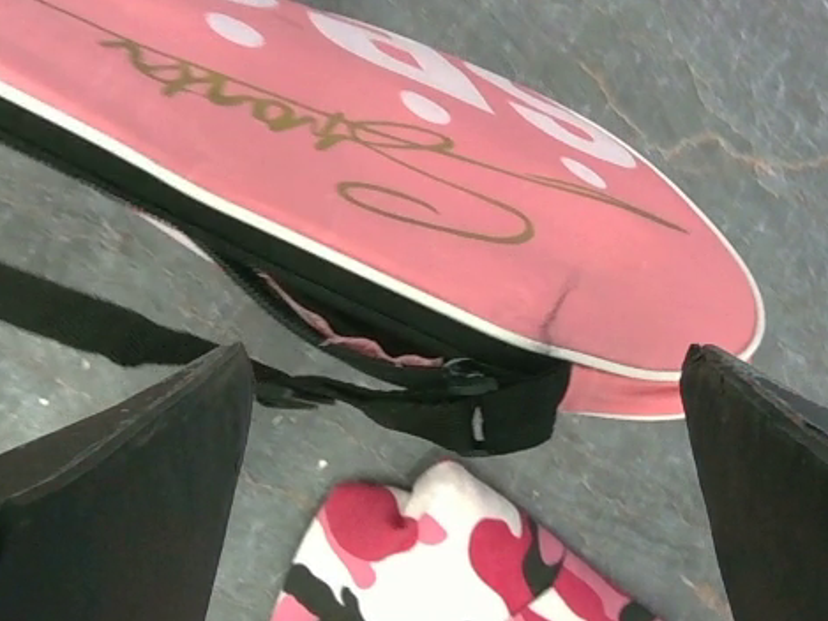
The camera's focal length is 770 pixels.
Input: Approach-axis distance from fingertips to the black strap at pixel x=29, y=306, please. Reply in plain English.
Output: 5.0 inches ahead.
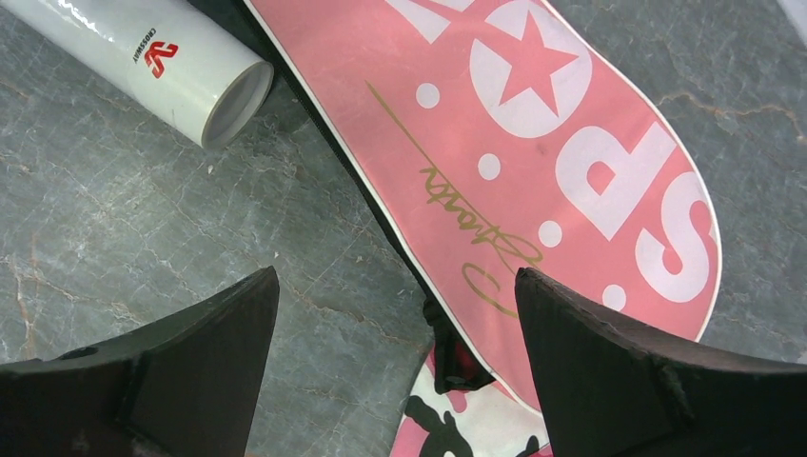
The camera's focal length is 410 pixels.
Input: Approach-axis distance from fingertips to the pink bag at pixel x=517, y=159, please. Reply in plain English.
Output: 5.4 inches ahead.
